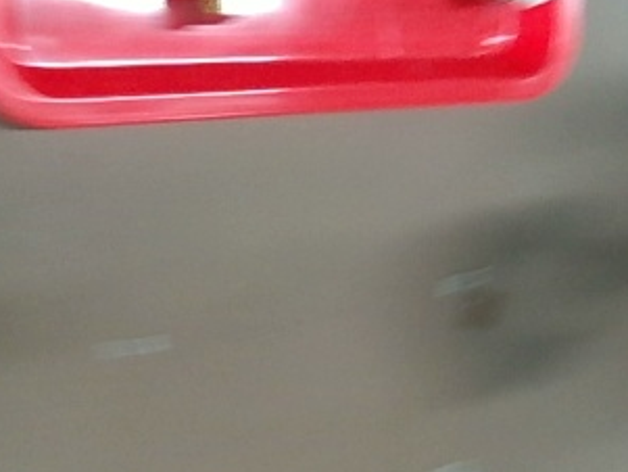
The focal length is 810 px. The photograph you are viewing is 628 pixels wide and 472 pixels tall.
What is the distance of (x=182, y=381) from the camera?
0.43 m

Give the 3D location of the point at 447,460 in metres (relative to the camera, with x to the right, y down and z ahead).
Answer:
(0.086, 0.146, 0.541)

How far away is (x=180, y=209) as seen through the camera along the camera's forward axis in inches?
16.10

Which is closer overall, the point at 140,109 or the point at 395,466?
the point at 140,109

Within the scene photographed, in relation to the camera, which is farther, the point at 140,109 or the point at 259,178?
the point at 259,178

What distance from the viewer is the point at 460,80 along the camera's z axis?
1.468 feet

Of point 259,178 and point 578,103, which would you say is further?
point 578,103

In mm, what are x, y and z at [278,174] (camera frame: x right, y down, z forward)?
(-20, -33, 432)

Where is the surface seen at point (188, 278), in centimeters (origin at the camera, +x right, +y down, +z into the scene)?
(-6.6, 2.2, 42.0)

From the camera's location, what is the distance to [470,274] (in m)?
0.52

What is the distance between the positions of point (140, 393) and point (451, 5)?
0.28 meters

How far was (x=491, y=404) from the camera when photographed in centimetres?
55.0

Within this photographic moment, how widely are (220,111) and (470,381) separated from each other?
0.848 feet

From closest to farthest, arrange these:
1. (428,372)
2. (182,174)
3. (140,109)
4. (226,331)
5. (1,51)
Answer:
(1,51) → (140,109) → (182,174) → (226,331) → (428,372)

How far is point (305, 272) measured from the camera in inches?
17.91

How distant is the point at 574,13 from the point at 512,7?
1.38 inches

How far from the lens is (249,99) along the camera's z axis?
0.39 m

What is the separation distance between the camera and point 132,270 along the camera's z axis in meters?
0.40

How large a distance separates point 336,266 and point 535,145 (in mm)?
155

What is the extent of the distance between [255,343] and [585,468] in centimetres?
30.2

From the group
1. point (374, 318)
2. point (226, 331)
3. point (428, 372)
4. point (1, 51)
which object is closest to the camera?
point (1, 51)

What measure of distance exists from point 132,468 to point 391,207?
8.03 inches

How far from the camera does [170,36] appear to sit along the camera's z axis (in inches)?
15.14
